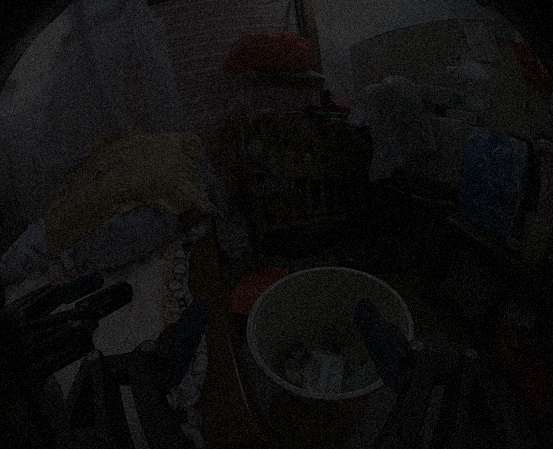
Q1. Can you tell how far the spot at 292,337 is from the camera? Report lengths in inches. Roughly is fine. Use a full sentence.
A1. Along the camera's viewing axis, the spot at 292,337 is 18 inches out.

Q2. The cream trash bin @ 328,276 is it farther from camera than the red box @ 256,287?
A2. No.

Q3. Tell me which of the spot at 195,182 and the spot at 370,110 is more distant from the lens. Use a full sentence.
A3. For the spot at 195,182 versus the spot at 370,110, the deeper object is the spot at 370,110.

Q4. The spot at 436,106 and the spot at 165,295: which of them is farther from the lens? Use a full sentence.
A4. Of the spot at 436,106 and the spot at 165,295, the one with the larger depth is the spot at 436,106.

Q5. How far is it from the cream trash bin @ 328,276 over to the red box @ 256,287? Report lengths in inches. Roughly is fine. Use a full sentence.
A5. The direct distance between the cream trash bin @ 328,276 and the red box @ 256,287 works out to 22 inches.

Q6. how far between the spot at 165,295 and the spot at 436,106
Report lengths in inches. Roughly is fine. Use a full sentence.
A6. A string stretched from the spot at 165,295 to the spot at 436,106 would measure 54 inches.

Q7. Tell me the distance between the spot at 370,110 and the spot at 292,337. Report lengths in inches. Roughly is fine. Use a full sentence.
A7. The spot at 370,110 and the spot at 292,337 are 36 inches apart.

